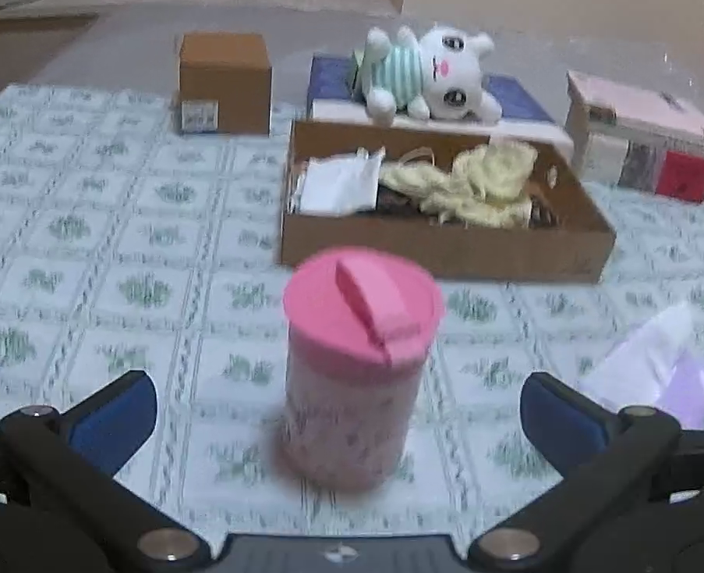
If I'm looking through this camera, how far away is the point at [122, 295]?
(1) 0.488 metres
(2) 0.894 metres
(1) 0.488 metres
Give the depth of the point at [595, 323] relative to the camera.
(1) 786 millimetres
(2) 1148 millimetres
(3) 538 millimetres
(3) 538 millimetres
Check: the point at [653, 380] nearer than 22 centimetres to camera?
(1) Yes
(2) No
(2) No
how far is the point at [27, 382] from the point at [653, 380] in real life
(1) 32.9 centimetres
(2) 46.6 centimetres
(2) 46.6 centimetres
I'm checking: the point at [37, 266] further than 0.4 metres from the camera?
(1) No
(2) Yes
(2) Yes
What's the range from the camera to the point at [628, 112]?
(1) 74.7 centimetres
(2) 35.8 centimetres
(1) 74.7 centimetres
